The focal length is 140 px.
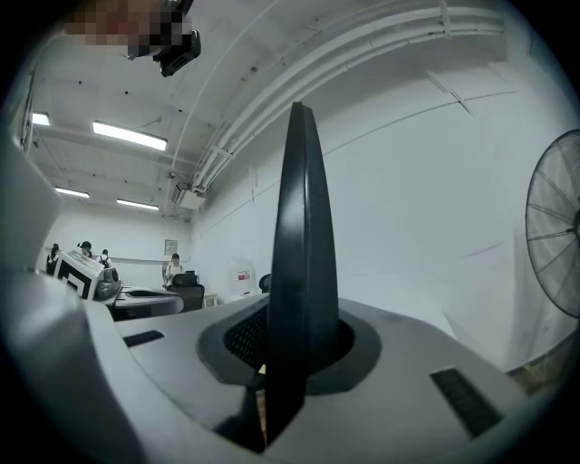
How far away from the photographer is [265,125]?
4.118 ft

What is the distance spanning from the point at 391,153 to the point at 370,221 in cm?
50.8

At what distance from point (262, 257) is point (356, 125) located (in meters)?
1.628

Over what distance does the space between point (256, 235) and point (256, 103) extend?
142.2 cm

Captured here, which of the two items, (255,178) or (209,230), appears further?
(209,230)

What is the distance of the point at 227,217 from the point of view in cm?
233.4

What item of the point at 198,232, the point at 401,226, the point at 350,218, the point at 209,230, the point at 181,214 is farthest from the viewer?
the point at 181,214

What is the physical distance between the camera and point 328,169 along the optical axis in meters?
1.083

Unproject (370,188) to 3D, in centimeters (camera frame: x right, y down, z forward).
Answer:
(54.8, -28.2, 85.2)

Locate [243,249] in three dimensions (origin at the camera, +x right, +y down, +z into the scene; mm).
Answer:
(-676, 284, 1872)

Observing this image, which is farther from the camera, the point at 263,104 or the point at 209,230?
the point at 209,230

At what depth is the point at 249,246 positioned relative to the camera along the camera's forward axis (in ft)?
5.797

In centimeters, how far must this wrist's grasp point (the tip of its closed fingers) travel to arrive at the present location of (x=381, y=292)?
92.9

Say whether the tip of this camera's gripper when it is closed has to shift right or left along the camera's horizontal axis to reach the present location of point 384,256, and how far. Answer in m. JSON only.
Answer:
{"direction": "right", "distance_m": 0.597}

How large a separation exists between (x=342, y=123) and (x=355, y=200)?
749 millimetres

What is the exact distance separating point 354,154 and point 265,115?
0.934m

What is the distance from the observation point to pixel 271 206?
1.539 m

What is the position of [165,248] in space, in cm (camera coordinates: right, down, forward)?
(-472.9, 71.9, 406.9)

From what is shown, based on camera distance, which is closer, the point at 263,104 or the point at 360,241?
the point at 360,241

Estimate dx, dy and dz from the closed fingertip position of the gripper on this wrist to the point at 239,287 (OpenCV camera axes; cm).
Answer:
(-61.0, 64.5, 141.2)

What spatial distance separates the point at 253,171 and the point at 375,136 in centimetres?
161.8

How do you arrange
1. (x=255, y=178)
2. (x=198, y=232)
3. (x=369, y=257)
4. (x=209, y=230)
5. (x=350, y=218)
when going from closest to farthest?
(x=369, y=257) < (x=350, y=218) < (x=255, y=178) < (x=209, y=230) < (x=198, y=232)

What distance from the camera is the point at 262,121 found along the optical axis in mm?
1211

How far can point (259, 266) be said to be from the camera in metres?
1.592

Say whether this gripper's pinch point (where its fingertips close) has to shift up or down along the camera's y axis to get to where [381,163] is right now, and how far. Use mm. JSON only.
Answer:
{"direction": "up", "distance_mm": 513}

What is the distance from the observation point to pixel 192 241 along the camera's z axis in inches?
177.36

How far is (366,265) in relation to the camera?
0.829 meters
